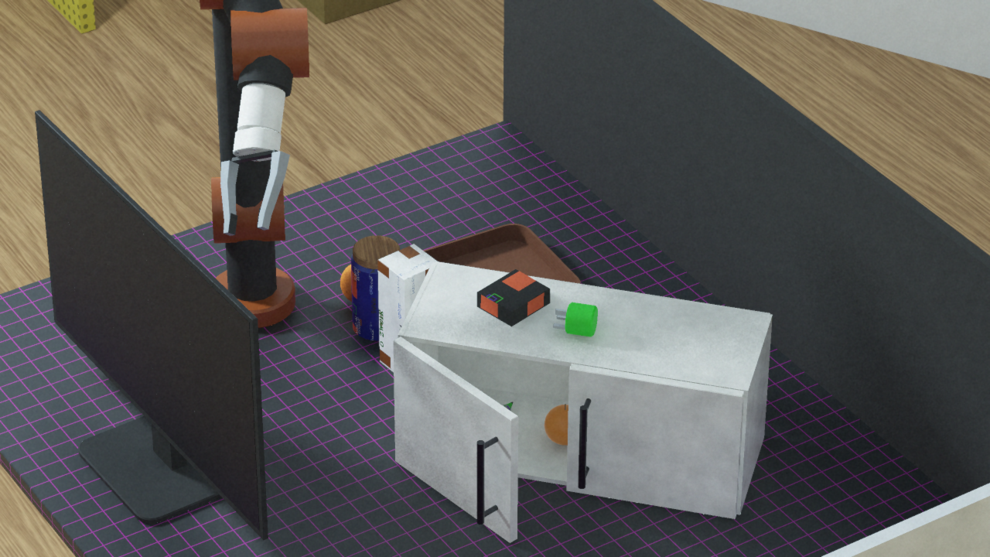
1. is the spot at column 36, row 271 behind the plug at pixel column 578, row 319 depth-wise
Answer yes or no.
Yes.
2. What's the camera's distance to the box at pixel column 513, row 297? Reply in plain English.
Roughly 4.60 m from the viewpoint.
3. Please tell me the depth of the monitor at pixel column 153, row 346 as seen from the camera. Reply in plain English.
Depth: 4.53 m.
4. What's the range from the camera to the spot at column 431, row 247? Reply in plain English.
That's 5.08 m.
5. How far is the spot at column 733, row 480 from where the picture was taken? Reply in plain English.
Depth: 4.55 m.
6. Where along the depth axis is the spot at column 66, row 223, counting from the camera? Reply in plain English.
Somewhere near 4.66 m.
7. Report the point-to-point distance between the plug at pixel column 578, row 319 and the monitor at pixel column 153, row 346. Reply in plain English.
They're about 0.60 m apart.
